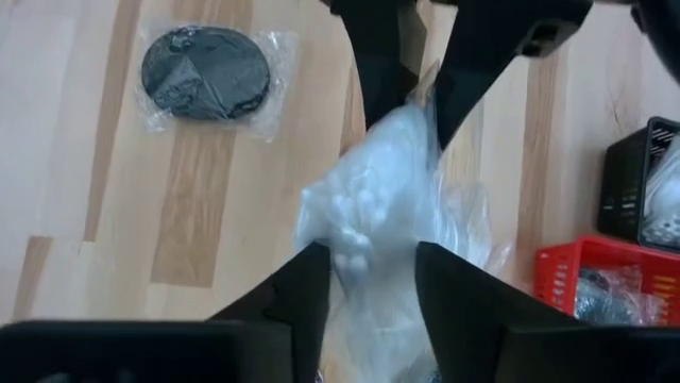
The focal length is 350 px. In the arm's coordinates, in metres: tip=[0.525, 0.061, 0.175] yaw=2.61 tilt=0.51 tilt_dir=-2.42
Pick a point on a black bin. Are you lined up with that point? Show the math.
Black bin: at (633, 154)
Where the gripper would land: (375, 251)
Error right in the picture: about 0.275 m
Error up in the picture: about 0.076 m
Picture right, in the arm's axes = (cos(yaw), sin(yaw)) = (cos(2.61), sin(2.61)) = (-0.862, 0.507)
Picture up, in the arm's axes = (-sin(yaw), cos(yaw)) = (-0.507, -0.862)
Move = error right * picture right + error up * picture up = 0.275 * (-0.862, 0.507) + 0.076 * (-0.507, -0.862) = (-0.276, 0.074) m
Goal = tip + move = (0.525, 0.061) + (-0.276, 0.074) = (0.249, 0.135) m
Distance to move = sqrt((-0.276)^2 + 0.074^2) = 0.286 m
Lined up (within 0.02 m)? 0.286 >= 0.02, so no
